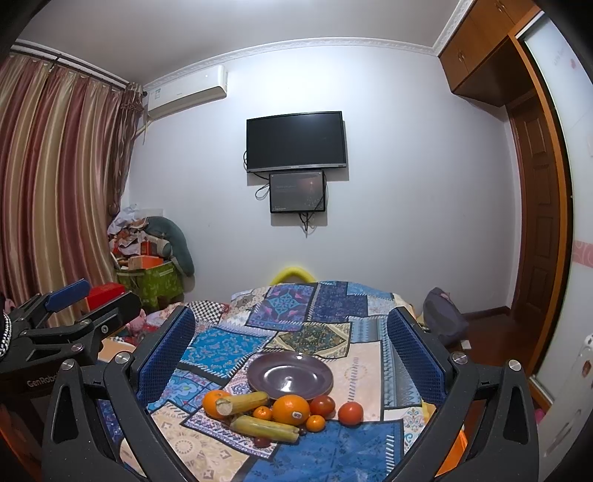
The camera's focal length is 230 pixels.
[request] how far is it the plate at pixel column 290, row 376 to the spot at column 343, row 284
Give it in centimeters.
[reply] Approximately 56.6 cm
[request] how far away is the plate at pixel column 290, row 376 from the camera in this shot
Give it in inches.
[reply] Approximately 18.3 in
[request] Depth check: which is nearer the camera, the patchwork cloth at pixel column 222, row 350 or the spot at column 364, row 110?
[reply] The patchwork cloth at pixel column 222, row 350
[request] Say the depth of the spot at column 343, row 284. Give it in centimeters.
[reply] Approximately 96.4 cm
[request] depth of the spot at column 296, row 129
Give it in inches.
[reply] Approximately 59.2 in
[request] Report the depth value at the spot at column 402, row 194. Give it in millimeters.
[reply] Approximately 1498 mm
